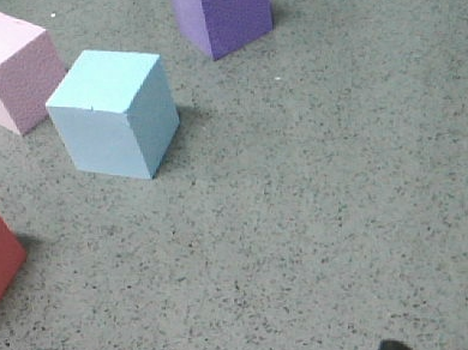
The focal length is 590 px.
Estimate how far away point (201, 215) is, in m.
0.382
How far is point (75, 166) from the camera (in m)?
0.427
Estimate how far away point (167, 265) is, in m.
0.361
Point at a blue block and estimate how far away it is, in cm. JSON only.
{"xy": [113, 113], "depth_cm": 36.7}
